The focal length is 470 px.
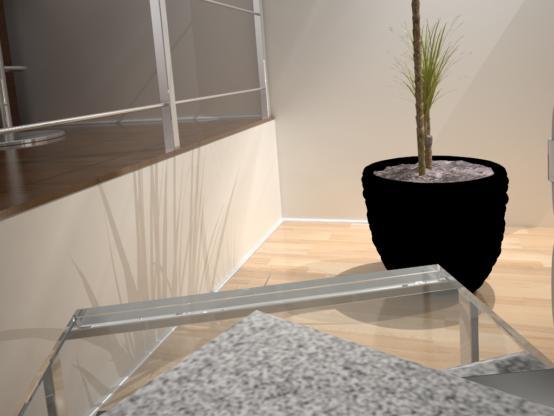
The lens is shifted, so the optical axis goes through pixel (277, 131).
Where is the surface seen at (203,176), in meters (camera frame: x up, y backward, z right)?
(-0.13, -1.36, -0.21)

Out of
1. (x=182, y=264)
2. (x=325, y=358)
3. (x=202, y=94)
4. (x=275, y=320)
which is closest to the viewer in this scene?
(x=325, y=358)

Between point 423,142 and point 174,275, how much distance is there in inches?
28.9

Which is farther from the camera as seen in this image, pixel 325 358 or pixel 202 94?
pixel 202 94

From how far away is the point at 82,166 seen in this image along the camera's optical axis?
3.52 feet

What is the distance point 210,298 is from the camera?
1.63 feet

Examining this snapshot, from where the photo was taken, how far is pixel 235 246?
1558 mm

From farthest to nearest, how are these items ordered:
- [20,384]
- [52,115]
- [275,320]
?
[52,115] > [20,384] > [275,320]

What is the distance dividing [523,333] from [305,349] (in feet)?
3.52

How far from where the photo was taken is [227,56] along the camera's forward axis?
2.00m

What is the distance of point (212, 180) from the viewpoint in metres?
1.42

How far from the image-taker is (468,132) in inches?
69.0

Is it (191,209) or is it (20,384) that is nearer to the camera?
(20,384)

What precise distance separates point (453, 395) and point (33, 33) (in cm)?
252

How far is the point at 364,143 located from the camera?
1.88 m

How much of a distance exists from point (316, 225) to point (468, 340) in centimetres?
156

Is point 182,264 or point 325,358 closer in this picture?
point 325,358

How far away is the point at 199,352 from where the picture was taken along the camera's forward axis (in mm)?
230

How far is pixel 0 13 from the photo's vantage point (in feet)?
7.28

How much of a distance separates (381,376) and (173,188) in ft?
3.43

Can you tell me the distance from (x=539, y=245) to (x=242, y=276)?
983 millimetres

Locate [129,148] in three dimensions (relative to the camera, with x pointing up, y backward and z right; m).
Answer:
(-0.04, -1.32, -0.41)

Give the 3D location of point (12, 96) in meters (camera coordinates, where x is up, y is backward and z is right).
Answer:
(0.17, -2.27, -1.27)
